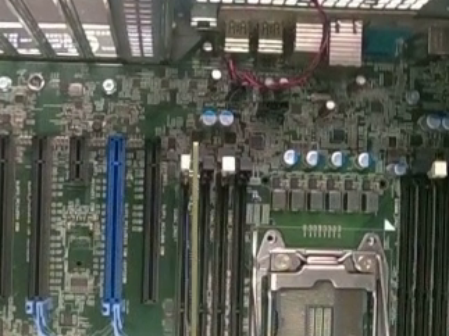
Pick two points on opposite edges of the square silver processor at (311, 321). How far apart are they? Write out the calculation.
Real size ≈ 7.6 cm
Edge pixels: (252, 321), (387, 323)
Apparent size = √((387 - 252)² + (323 - 321)²) = 135 px
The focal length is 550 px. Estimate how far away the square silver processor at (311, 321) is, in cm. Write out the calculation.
Distance from the camera = focal length · real size / apparent size = 550 · 7.6 / 135 = 31.0 cm
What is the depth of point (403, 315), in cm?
30.6
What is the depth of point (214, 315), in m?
0.305
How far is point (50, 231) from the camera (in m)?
0.305
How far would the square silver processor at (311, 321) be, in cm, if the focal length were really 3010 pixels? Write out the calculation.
Distance from the camera = focal length · real size / apparent size = 3010 · 7.6 / 135 = 169.5 cm
